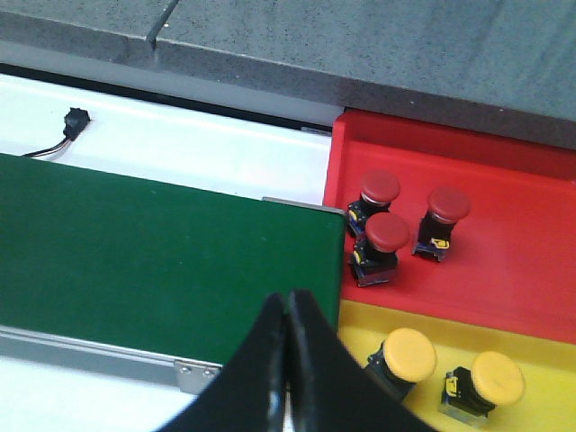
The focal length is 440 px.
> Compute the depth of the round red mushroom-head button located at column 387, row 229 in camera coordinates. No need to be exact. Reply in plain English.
It's 15 in away.
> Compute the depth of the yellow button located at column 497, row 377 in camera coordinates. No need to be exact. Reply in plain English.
Roughly 12 in.
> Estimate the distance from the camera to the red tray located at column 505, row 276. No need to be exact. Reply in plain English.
Roughly 18 in from the viewpoint.
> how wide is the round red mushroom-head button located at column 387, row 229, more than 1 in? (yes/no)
Yes
